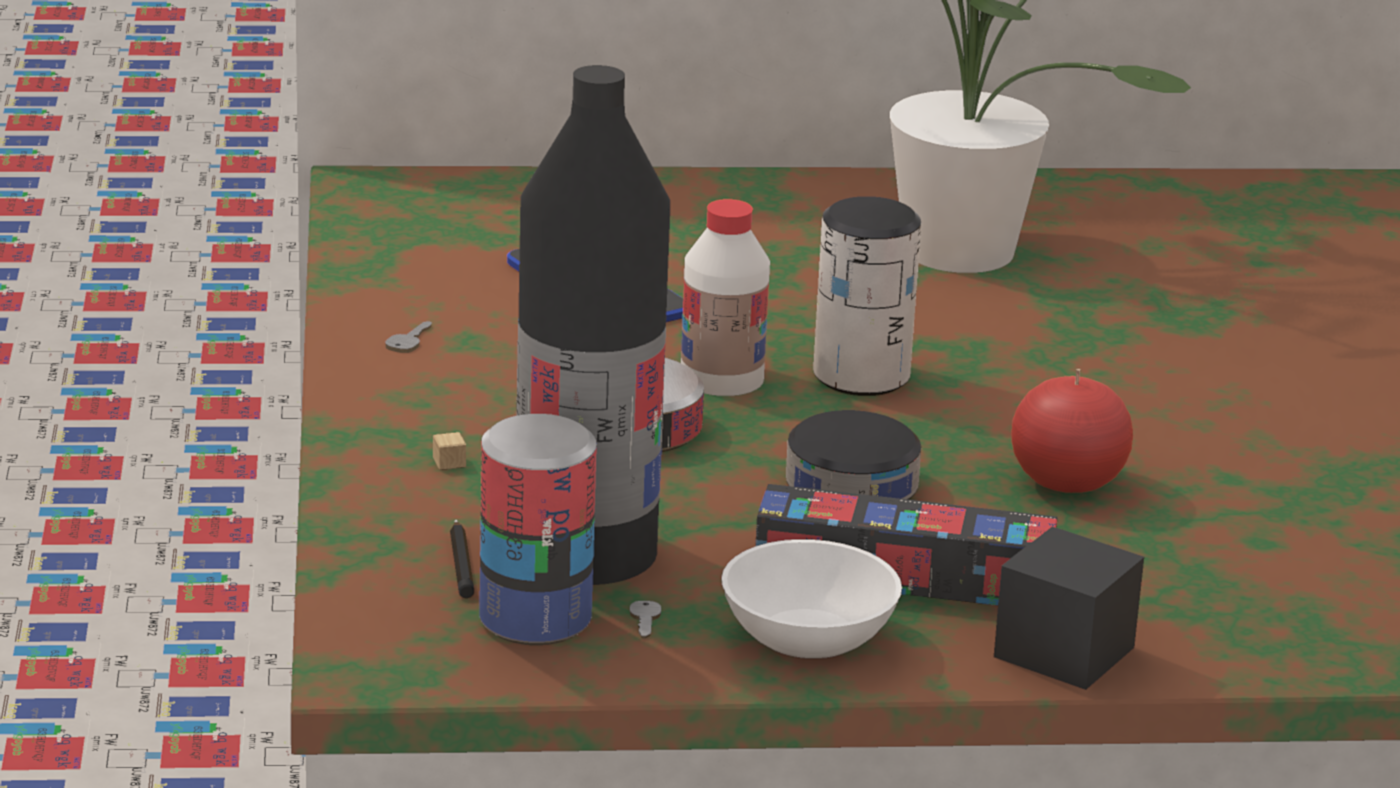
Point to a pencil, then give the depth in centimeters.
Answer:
(462, 561), 205.6 centimeters

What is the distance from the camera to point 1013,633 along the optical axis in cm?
198.1

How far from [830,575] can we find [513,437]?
217 millimetres

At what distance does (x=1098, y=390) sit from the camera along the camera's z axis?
7.104 ft

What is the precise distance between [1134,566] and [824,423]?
28.3 centimetres

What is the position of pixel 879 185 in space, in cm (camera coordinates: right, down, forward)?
(13.9, -16.2, 264.3)

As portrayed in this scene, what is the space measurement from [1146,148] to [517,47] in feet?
1.653

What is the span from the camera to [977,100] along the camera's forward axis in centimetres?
248.5

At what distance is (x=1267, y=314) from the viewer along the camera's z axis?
8.045 ft

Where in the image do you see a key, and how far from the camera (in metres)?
(407, 340), 2.348 metres

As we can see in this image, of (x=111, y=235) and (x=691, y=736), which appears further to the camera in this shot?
(x=111, y=235)

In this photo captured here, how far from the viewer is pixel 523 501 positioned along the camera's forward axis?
76.46 inches

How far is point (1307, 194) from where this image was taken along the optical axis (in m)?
2.661

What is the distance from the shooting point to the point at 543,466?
6.341 feet

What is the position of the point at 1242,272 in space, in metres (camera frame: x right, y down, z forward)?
(0.401, -0.090, 2.519)

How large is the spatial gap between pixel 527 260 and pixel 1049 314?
0.572 m

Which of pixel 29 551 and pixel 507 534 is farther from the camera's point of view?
pixel 29 551

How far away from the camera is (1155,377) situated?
92.50 inches

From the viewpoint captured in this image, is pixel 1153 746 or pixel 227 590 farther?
pixel 227 590
